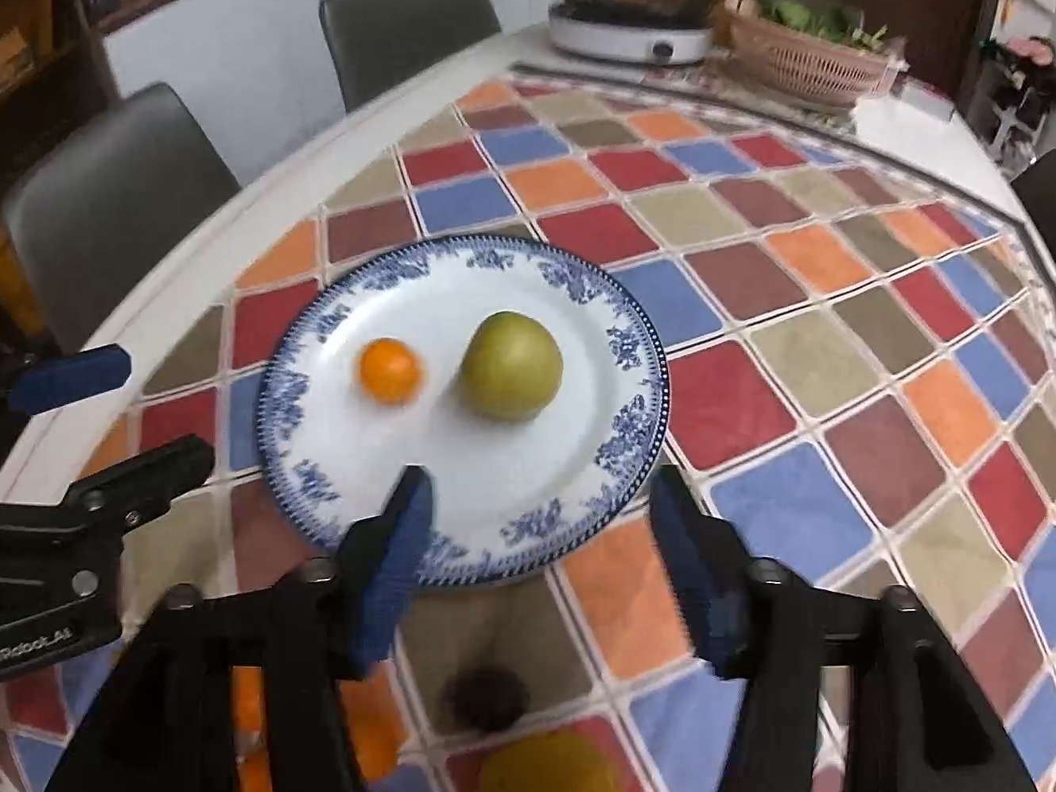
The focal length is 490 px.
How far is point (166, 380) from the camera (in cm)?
25.8
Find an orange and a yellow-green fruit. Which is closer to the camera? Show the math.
Orange: at (390, 373), depth ~ 22.7 cm
Yellow-green fruit: at (514, 366), depth ~ 20.1 cm
Comparison: 20.1 < 22.7
Answer: yellow-green fruit
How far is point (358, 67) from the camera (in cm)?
65.4
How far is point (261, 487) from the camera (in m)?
0.215
